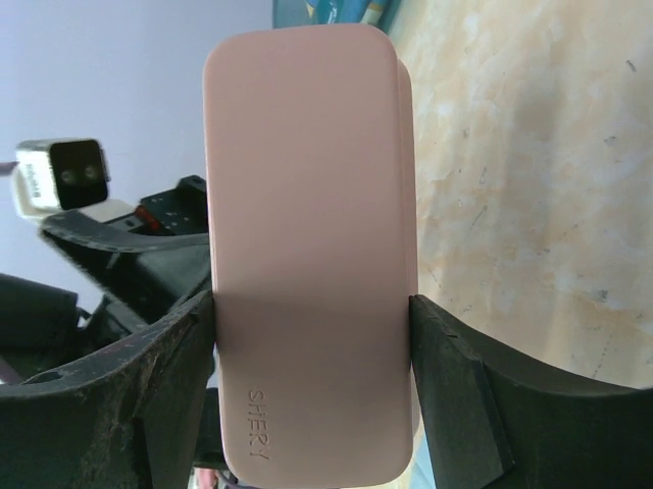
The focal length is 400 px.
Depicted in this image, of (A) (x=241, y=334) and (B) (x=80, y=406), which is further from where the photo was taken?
(A) (x=241, y=334)

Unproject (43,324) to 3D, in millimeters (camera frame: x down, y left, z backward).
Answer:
(48, 175, -245)

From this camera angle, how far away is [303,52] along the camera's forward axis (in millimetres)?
128

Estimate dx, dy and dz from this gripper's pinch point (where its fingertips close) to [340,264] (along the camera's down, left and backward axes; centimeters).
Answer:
(-1.5, -0.8, 1.7)

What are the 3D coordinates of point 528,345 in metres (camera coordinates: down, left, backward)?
(0.049, -0.100, -0.198)

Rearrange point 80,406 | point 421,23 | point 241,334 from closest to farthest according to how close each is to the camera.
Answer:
point 80,406 → point 241,334 → point 421,23

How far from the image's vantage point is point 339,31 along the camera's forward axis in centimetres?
12.7

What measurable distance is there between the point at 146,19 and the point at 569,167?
2.252ft

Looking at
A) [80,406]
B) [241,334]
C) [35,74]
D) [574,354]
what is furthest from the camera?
[35,74]

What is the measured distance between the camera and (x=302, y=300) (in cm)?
13.3

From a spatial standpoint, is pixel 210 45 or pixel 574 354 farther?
pixel 210 45

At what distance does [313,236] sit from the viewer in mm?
132

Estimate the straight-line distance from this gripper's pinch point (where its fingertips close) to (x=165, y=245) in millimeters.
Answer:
88

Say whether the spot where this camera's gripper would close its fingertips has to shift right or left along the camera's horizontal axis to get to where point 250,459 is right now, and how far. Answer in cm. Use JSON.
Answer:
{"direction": "left", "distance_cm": 2.3}

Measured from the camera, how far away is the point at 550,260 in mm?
191

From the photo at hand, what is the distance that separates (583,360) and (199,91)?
685 mm

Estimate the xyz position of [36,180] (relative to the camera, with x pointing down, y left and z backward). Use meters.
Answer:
(-0.039, 0.171, -0.232)

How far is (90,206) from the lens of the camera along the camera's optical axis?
25.0 cm

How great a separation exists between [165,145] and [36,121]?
192mm

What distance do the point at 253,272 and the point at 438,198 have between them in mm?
191

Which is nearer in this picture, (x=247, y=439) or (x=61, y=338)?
(x=247, y=439)

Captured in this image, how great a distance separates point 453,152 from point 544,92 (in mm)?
75

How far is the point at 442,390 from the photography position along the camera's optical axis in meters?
0.111

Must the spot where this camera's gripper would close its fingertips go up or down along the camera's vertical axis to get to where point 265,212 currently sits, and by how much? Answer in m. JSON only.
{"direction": "up", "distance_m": 0.032}

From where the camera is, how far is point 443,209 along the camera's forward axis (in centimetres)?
27.9

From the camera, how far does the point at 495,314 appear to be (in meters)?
0.222

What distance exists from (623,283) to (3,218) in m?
0.795
